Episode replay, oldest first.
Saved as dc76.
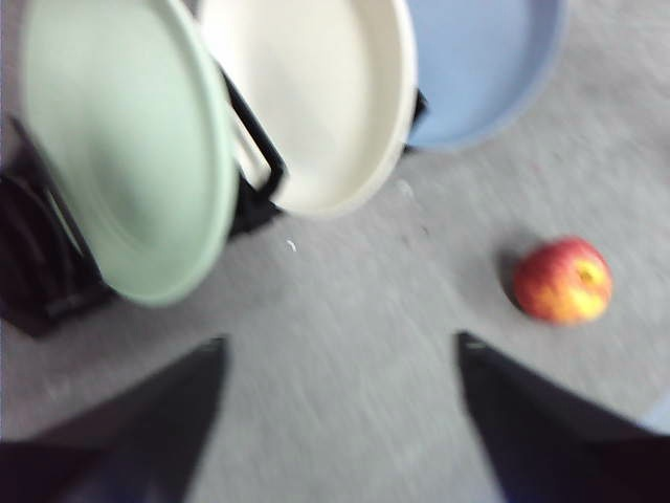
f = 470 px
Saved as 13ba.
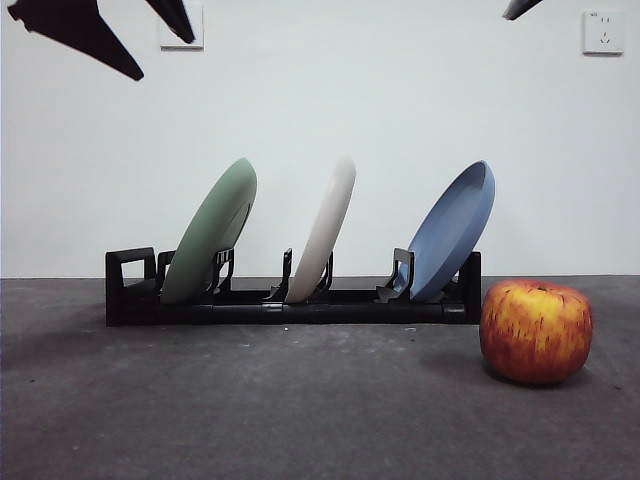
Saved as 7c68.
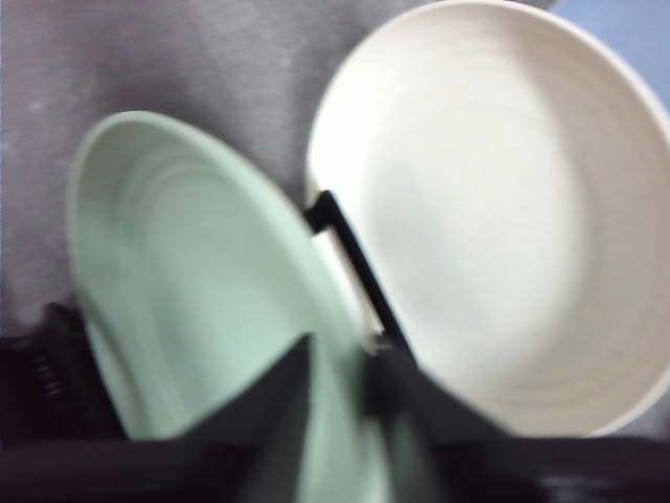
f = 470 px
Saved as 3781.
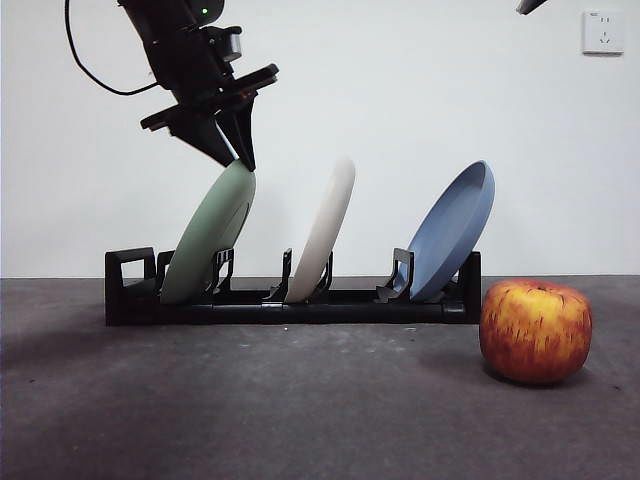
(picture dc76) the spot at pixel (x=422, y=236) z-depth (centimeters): 44.1
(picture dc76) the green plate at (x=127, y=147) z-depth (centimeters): 29.0
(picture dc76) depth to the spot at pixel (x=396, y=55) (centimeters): 28.0
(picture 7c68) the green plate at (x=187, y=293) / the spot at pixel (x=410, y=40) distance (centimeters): 14.8
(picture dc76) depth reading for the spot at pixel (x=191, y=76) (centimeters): 24.0
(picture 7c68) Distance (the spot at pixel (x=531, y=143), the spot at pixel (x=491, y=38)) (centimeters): 5.1
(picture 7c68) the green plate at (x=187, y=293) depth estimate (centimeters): 20.2
